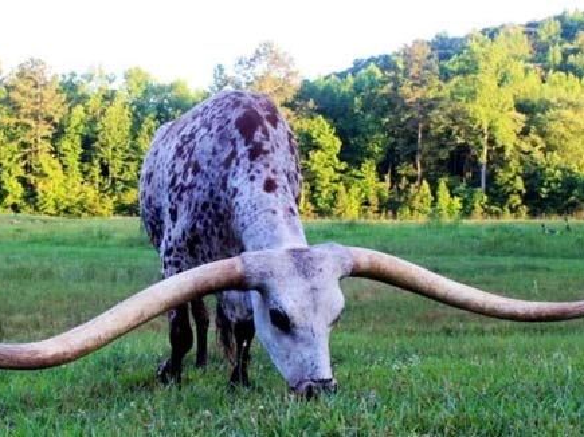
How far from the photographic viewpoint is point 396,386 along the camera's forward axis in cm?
531

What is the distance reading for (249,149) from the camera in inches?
237

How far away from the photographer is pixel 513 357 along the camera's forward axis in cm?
764

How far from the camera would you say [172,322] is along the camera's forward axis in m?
6.44

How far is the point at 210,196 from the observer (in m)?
6.07

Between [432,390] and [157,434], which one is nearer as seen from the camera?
[157,434]

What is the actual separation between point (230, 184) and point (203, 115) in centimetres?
128

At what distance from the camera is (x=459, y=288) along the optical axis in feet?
15.8

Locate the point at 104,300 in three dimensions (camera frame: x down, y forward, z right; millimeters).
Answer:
(1514, 15805, -3445)

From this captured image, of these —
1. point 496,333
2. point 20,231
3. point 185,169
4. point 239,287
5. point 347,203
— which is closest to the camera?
point 239,287

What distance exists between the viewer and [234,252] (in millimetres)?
5751

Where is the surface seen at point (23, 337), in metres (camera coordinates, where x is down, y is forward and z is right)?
(1.64, 11.86, -3.71)

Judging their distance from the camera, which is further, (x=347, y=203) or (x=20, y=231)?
(x=347, y=203)

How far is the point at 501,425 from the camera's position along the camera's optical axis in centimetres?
375

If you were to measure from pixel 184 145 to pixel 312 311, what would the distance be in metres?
2.96

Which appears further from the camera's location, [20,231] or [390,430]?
[20,231]

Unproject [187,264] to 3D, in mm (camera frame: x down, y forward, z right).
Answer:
(334, 6243, -755)

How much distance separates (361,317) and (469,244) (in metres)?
14.1

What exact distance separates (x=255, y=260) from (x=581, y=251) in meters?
23.0

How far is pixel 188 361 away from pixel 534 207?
7660 cm

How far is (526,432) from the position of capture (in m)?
3.60

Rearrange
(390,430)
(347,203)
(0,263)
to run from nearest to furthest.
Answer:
(390,430)
(0,263)
(347,203)

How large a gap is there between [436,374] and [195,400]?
1820 millimetres
